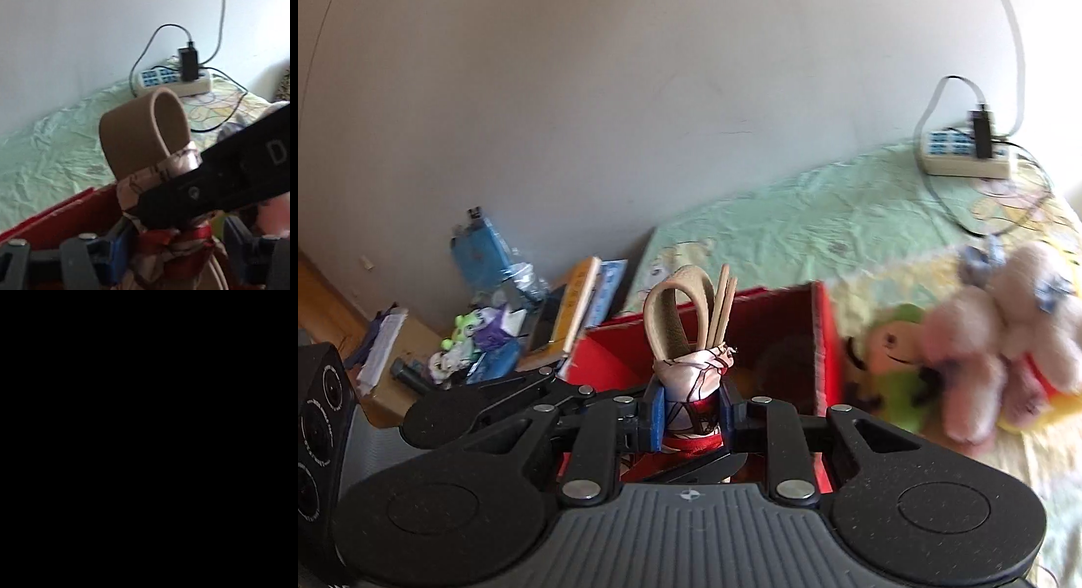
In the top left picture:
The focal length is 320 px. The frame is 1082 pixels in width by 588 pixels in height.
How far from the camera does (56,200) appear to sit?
0.475 meters

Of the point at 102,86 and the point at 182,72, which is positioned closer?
the point at 182,72

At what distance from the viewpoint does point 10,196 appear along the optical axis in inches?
19.41

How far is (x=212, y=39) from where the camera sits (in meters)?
0.854

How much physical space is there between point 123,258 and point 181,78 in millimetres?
584

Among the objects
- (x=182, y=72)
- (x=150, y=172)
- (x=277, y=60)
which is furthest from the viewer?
(x=277, y=60)

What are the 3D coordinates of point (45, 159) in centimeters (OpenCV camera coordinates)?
(-17.9, 2.5, 55.9)

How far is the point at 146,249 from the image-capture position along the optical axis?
0.123m

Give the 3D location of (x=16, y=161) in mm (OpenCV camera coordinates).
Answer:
(-240, 29, 565)

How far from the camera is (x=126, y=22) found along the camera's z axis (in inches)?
27.30

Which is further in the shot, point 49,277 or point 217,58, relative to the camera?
point 217,58

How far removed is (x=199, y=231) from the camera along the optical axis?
0.122m

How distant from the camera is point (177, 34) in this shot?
2.568 feet

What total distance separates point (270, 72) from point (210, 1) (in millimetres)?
409

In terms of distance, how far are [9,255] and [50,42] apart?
59.8 cm

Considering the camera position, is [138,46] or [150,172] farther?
[138,46]

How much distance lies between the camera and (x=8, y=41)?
564 mm

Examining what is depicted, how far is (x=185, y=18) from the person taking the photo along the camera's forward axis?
0.775 m

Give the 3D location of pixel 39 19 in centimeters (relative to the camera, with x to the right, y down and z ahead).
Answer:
(-21.3, -24.3, 57.8)

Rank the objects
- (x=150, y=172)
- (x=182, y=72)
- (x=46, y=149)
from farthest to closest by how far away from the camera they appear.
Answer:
(x=182, y=72), (x=46, y=149), (x=150, y=172)

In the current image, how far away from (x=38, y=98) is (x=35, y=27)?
15.1cm

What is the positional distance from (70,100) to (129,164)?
60.1cm

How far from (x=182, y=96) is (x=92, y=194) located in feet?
1.372
